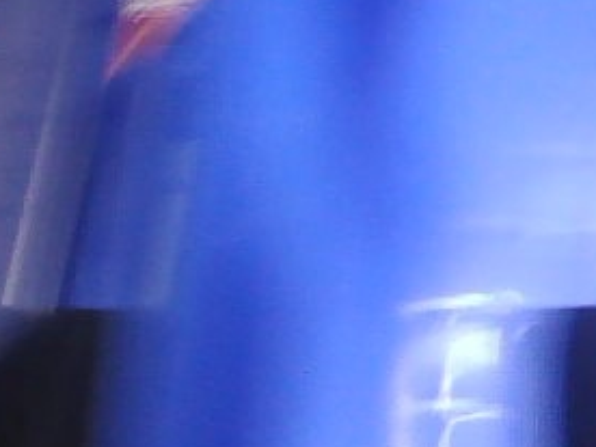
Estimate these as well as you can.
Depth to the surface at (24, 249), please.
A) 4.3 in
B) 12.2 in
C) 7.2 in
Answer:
B) 12.2 in
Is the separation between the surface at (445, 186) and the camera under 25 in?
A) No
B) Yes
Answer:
B) Yes
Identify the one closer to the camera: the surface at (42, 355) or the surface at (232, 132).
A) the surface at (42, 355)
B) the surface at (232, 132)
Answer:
A) the surface at (42, 355)
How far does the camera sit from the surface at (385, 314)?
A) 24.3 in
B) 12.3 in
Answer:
B) 12.3 in
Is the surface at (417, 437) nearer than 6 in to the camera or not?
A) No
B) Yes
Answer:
A) No
